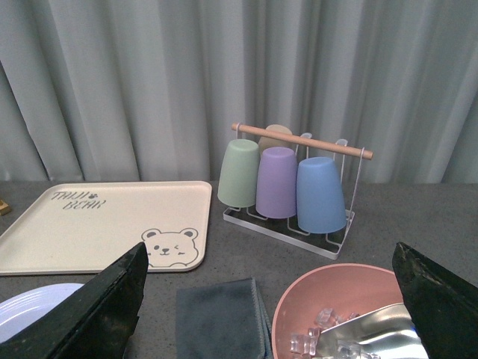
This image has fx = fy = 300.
Would moving the gripper 60 millimetres in its pointing direction leave it still before the metal scoop?
=> yes
how much do i slide the jaws over and up or down so they're lined up on the metal scoop
=> 116 millimetres to the right, 227 millimetres down
left/right distance from the fingertips to the grey cloth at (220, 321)
=> 34 millimetres to the left
For the grey cloth, give the up-or-down offset from the gripper's boresight in the wrist image.
=> 289 millimetres down
tcp to the grey cloth along the approach axis, how far
=> 175 millimetres
